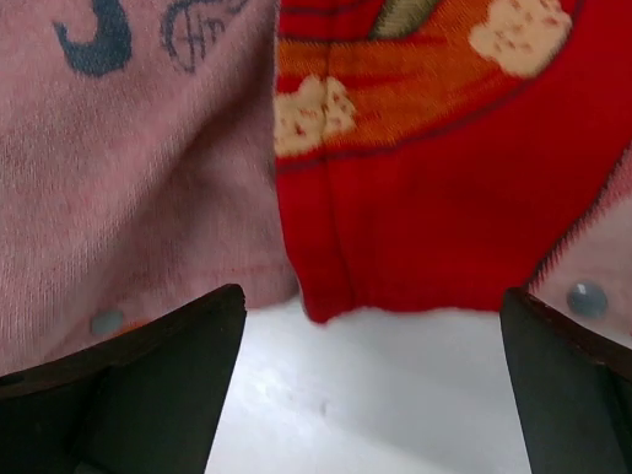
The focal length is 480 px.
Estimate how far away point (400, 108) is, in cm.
17.2
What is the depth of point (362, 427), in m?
0.213
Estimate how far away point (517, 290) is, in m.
0.137
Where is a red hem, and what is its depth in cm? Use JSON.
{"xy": [403, 238], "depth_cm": 18.1}
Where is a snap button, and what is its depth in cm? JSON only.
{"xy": [587, 300], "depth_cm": 18.5}
